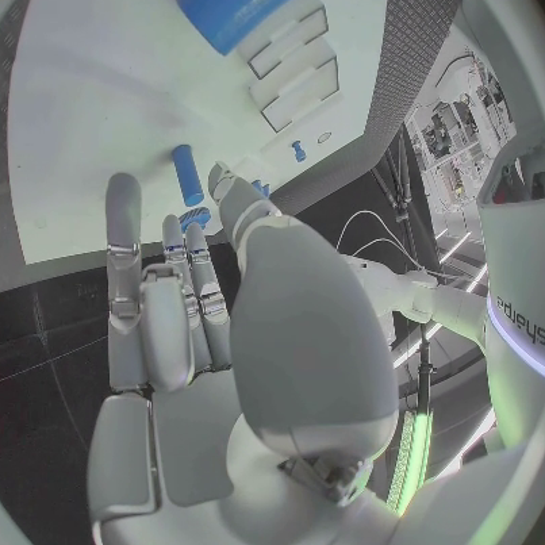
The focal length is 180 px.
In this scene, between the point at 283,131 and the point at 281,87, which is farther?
the point at 283,131

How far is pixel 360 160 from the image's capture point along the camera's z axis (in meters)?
0.446

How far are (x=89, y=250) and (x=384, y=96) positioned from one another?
46.4cm

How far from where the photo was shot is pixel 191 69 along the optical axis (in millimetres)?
76

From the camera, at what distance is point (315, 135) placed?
0.710 ft

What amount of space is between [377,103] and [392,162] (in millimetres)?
627

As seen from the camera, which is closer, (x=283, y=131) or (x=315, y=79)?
(x=315, y=79)

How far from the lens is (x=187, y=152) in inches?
4.70

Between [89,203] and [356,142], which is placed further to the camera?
[356,142]

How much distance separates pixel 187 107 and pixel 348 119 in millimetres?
225

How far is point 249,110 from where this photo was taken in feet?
0.437

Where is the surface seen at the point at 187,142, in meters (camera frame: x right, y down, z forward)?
(-0.072, -0.090, 0.130)

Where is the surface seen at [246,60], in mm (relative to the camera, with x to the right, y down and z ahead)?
(-13, -113, 88)

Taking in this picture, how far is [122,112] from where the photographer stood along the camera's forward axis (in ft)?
0.231

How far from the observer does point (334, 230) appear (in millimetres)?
809

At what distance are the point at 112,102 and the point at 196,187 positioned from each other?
7.6cm

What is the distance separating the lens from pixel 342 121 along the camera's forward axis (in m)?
0.215

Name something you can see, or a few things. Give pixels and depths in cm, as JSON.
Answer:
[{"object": "cylinder", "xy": [188, 176], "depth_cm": 11.8}]
